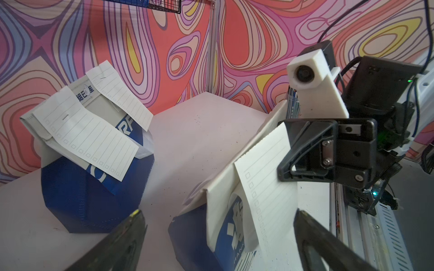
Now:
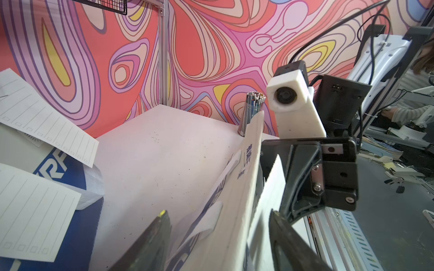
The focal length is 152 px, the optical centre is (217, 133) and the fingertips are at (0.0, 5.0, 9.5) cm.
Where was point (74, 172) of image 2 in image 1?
[136, 133]
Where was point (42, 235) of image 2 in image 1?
[116, 164]
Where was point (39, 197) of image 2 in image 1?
[117, 141]
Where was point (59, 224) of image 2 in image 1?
[125, 162]
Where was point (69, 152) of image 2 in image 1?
[134, 118]
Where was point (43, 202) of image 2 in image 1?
[118, 145]
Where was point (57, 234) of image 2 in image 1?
[124, 166]
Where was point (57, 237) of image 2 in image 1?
[124, 168]
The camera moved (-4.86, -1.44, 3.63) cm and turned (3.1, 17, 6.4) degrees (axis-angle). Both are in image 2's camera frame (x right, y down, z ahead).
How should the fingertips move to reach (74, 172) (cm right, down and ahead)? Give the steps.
Same point in image 1: (136, 133)
Lens distortion: small, but non-square pixels can throw off triangulation
Depth by eye ≈ 23.5 cm
Right of the camera ≈ -22.3 cm
Down from the camera ≈ 5.7 cm
Offset = (right, down, depth) - fingertips = (-22.3, 5.7, 23.5) - (0.0, 5.0, 9.5) = (-22.3, 0.7, 14.0) cm
Is that point where the fingertips would close? no
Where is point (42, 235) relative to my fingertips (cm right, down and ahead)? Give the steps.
Same point in image 1: (116, 164)
Lens distortion: small, but non-square pixels can throw off triangulation
Depth by eye ≈ 15.3 cm
Right of the camera ≈ -17.7 cm
Down from the camera ≈ 9.7 cm
Offset = (right, down, depth) - fingertips = (-17.7, 9.7, 15.3) - (0.0, 5.0, 9.5) = (-17.7, 4.7, 5.8) cm
Is that point where the fingertips would close? no
